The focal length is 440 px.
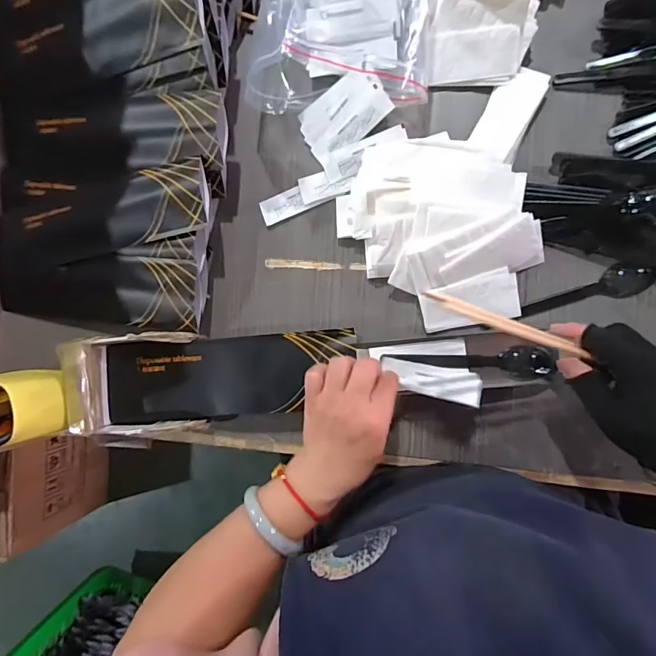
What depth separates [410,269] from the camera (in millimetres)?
433

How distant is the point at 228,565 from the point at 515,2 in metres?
0.577

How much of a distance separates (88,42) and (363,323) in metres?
0.400

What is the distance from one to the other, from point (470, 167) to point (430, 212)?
71 millimetres

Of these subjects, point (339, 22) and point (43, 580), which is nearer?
point (339, 22)

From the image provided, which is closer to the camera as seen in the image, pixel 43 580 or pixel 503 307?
pixel 503 307

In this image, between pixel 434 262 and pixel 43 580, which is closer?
pixel 434 262

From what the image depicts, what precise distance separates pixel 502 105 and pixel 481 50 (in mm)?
56

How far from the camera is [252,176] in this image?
487mm

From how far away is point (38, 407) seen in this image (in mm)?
419

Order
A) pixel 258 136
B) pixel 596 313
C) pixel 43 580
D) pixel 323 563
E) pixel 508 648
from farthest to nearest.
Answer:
pixel 43 580
pixel 258 136
pixel 596 313
pixel 323 563
pixel 508 648

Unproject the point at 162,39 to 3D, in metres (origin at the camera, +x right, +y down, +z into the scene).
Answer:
(-0.159, -0.278, 0.419)

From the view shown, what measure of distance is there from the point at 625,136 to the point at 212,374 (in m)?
0.474

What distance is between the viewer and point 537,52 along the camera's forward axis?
441 mm

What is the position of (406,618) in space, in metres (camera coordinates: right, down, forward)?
(0.044, 0.161, 0.242)

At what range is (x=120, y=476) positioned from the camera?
46.37 inches

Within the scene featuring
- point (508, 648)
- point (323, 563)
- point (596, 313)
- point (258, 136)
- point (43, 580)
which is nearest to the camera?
point (508, 648)

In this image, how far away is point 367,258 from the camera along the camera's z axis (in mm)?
459

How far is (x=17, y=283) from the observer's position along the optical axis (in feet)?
1.727

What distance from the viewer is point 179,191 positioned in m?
0.444

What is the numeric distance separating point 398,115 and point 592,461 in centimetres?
39.8

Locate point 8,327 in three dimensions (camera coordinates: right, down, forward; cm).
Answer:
(-40.5, 0.0, 55.1)

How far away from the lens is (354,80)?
1.471 feet
